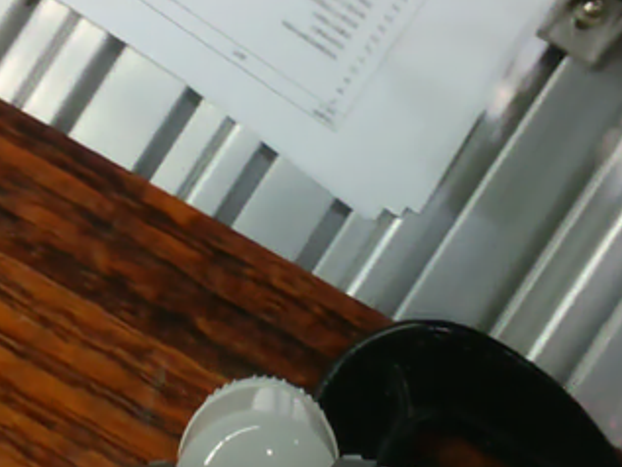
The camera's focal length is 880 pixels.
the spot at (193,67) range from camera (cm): 37.1
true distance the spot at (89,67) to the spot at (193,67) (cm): 4.4
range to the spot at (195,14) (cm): 37.0
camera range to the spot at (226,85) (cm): 37.2
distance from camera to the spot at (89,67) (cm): 37.0
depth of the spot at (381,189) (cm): 37.6
